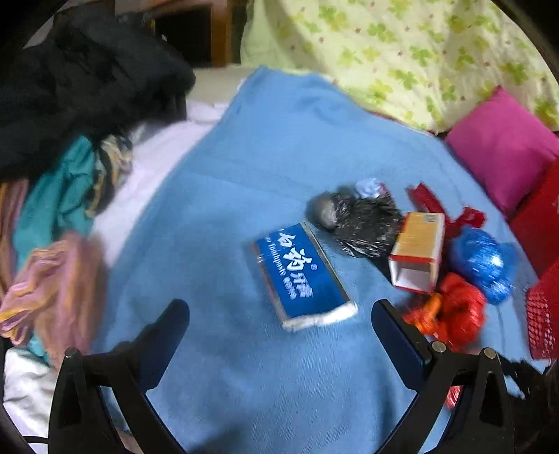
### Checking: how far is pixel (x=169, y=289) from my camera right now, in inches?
7.5

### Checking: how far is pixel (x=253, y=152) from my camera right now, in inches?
12.9

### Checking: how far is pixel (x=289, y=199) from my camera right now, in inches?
10.5

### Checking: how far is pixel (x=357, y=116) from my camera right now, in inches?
18.9

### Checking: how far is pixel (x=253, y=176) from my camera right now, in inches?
11.4

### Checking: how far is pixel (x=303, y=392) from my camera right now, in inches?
5.8

